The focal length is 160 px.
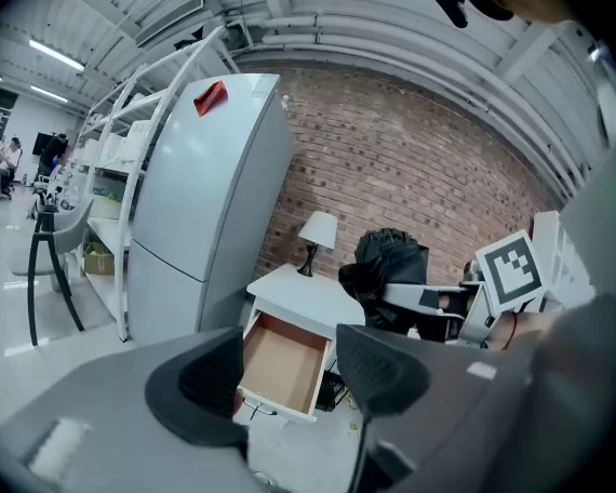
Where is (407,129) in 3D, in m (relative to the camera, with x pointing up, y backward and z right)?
(0.884, -0.987, 0.768)

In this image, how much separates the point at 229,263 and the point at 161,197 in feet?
1.34

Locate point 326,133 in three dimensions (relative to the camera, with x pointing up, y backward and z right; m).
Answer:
(0.817, -1.048, 0.147)

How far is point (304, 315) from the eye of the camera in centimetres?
48.0

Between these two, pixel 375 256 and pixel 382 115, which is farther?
pixel 382 115

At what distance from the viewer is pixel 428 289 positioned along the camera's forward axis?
0.535ft

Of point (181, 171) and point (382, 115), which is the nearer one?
point (181, 171)

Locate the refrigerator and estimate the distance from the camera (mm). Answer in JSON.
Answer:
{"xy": [196, 224], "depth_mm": 494}

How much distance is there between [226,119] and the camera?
0.47m

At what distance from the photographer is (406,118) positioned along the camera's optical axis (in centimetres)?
98.4

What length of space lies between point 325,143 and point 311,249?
76.6 centimetres

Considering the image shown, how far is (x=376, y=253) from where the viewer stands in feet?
0.71

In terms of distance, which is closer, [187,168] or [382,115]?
[187,168]

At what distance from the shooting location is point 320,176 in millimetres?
1062

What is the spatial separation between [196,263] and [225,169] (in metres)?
0.34

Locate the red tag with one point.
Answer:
(209, 97)

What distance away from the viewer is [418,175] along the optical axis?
3.264ft

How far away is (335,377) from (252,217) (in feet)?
4.05

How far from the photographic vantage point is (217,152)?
47.7cm
